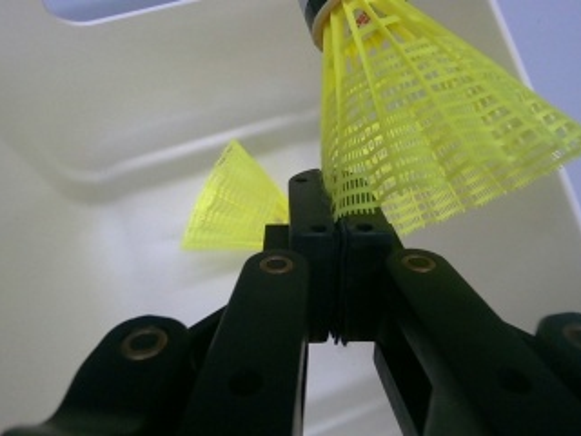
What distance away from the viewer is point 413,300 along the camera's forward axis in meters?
0.068

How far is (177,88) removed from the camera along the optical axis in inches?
8.66

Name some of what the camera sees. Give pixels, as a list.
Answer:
- yellow shuttlecock (427, 137)

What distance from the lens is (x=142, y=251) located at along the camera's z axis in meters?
0.232

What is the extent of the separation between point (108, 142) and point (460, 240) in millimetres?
230

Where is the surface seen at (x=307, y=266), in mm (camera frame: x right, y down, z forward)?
(3, 10, 79)

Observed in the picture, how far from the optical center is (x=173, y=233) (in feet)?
0.771

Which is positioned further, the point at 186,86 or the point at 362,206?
the point at 186,86

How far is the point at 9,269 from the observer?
0.226 m

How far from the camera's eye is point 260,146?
0.247 meters

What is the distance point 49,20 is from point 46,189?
0.363 feet

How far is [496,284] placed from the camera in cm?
25.9

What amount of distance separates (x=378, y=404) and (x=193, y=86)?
21.6 centimetres

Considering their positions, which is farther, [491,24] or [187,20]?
[491,24]

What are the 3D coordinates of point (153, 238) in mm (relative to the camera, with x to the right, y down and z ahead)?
(-81, 12, 233)

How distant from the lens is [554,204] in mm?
271

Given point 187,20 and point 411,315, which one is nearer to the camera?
point 411,315

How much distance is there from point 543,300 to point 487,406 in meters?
0.262
